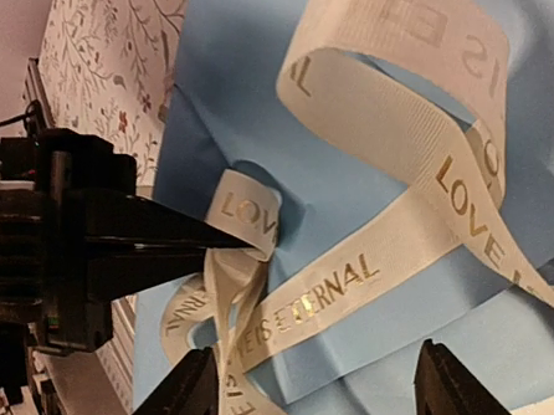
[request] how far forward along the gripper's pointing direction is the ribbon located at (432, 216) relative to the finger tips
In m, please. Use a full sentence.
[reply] Along the gripper's pointing direction, the ribbon located at (432, 216) lies ahead of the fingertips by 0.045 meters.
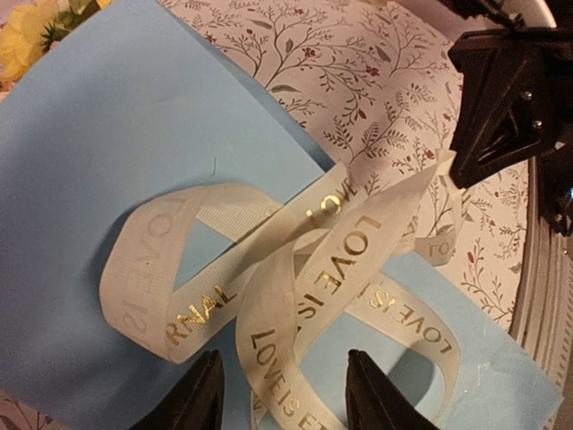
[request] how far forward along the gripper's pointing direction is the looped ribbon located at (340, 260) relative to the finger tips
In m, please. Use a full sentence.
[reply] Along the gripper's pointing direction, the looped ribbon located at (340, 260) lies ahead of the fingertips by 0.031 meters.
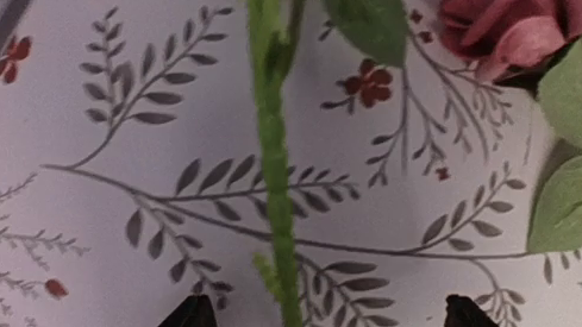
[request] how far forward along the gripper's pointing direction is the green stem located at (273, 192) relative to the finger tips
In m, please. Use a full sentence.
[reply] Along the gripper's pointing direction, the green stem located at (273, 192) lies ahead of the fingertips by 0.023 meters.
